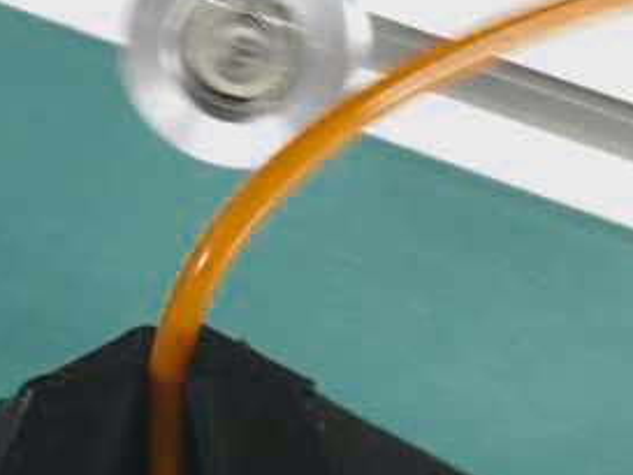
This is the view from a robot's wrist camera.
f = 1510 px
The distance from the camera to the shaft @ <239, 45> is 21.3 cm.
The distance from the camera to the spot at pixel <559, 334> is 28.4 cm.
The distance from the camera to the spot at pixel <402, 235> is 28.2 cm.
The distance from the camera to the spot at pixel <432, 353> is 28.9 cm.
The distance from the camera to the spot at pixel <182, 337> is 14.4 cm.
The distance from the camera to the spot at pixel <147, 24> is 21.2 cm.
